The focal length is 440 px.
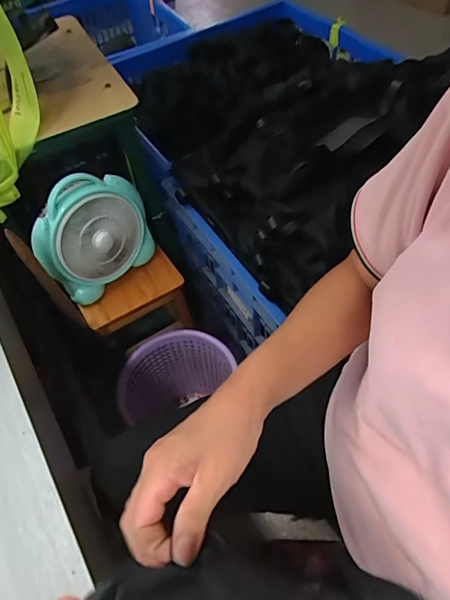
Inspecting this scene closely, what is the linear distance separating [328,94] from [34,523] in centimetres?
83.1

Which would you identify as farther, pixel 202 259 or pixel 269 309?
pixel 202 259

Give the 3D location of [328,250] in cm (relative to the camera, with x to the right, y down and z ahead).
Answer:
(16.4, -7.9, 69.8)

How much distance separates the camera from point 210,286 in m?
1.192

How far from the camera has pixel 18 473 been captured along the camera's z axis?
0.447 m

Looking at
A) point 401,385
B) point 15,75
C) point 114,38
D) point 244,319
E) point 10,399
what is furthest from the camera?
point 114,38

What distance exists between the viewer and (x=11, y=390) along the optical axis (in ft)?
1.652

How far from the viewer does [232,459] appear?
308 millimetres

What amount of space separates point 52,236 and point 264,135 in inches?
17.77

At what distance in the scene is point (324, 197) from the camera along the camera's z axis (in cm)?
74.1

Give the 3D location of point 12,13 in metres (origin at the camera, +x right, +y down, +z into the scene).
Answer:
(-0.356, -0.479, 0.735)

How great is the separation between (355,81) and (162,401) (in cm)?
82.6

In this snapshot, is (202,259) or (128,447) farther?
(202,259)

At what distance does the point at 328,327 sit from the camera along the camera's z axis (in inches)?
15.30

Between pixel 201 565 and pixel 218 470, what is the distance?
57mm

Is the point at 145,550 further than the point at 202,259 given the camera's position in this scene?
No

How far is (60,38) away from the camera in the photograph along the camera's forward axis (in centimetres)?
91.2

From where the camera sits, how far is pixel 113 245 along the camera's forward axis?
89.1cm

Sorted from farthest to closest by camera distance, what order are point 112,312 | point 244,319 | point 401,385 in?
point 244,319 → point 112,312 → point 401,385

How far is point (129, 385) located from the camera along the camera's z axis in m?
1.026

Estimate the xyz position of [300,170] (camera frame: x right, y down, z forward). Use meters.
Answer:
(0.139, -0.241, 0.814)

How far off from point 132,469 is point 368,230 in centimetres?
39.6

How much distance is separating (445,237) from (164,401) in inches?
37.20
